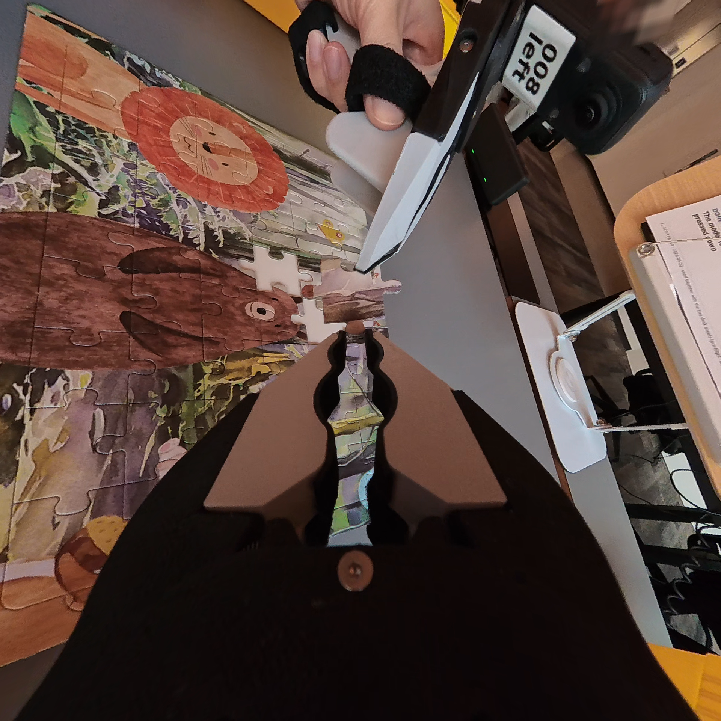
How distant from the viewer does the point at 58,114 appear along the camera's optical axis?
15.4 cm

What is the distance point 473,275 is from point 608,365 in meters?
3.51

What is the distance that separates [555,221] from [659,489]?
287.7 cm

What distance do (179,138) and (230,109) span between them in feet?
0.19

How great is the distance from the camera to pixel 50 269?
0.440 feet

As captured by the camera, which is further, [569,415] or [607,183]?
[607,183]

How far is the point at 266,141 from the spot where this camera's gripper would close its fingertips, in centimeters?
19.0

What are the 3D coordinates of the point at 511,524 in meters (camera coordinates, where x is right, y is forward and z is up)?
(0.030, 0.060, -0.033)

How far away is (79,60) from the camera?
16.8 centimetres

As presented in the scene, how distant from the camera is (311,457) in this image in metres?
0.07

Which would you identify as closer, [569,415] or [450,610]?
[450,610]

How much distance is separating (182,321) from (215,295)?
0.03m

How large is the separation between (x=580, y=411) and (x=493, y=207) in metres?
0.33

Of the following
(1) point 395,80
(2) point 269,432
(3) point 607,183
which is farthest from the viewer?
(3) point 607,183

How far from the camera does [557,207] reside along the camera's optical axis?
370.5 centimetres

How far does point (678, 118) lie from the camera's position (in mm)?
4095

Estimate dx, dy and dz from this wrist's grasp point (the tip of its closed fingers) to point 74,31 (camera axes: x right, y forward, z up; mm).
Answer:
(-160, 18, 173)

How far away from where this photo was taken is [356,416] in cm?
20.7

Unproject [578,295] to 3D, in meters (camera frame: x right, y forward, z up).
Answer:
(2.247, 3.118, 0.668)

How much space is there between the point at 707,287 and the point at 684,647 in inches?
89.89

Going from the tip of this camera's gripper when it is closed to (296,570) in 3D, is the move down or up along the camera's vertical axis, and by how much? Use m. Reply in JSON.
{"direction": "down", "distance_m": 0.048}

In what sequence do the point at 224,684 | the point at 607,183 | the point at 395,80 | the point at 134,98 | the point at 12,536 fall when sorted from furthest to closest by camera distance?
the point at 607,183, the point at 134,98, the point at 395,80, the point at 12,536, the point at 224,684

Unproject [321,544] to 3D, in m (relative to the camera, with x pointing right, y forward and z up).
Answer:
(-0.021, 0.167, -0.102)

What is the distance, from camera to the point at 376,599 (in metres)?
0.05

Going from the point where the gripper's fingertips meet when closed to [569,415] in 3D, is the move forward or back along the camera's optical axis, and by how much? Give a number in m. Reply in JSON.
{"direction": "forward", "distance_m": 0.254}

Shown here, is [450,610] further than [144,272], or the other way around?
[144,272]

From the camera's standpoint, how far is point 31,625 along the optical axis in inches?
4.05
